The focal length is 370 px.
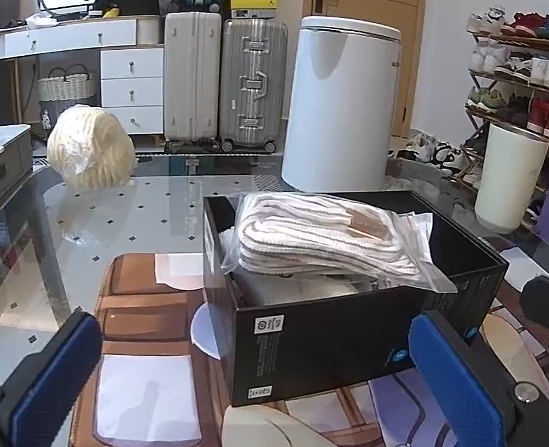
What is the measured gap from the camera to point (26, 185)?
41.3 centimetres

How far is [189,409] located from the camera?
0.18 metres

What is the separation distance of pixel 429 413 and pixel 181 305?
18.2 centimetres

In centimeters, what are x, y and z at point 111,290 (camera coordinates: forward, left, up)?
(25.7, 12.3, -5.2)

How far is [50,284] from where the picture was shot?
255mm

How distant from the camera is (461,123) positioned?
2.08 metres

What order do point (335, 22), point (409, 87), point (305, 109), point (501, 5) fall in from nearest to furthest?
point (335, 22), point (305, 109), point (501, 5), point (409, 87)

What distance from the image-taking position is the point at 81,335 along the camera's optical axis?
0.09 metres

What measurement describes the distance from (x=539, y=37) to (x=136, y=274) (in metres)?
1.76

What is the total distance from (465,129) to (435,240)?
217.5 cm

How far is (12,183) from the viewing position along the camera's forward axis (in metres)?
0.91

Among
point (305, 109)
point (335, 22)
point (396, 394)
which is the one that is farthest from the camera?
point (305, 109)

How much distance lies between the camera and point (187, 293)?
0.27 meters

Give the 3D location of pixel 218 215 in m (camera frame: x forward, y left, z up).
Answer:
(0.248, 0.038, 0.005)

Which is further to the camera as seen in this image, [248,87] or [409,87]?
[409,87]

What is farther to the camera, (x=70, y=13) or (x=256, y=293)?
(x=70, y=13)

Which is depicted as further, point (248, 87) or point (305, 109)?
point (248, 87)

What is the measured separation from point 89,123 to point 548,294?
44.9cm

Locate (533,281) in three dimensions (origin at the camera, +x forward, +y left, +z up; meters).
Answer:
(0.120, -0.104, -0.024)

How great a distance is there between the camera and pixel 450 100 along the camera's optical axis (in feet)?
7.09

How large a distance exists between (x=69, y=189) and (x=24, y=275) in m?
0.18

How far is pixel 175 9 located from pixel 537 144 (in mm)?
1847

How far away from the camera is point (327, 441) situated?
0.17m
